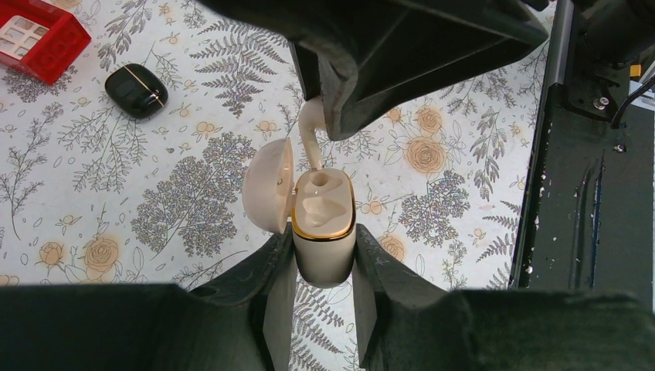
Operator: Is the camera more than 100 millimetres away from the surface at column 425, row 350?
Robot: No
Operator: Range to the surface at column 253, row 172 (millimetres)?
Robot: 115 millimetres
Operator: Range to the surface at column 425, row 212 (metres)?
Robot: 0.319 metres
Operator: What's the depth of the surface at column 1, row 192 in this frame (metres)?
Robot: 0.285 metres
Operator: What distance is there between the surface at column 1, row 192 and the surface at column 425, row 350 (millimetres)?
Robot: 382 millimetres
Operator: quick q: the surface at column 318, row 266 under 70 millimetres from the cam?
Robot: No
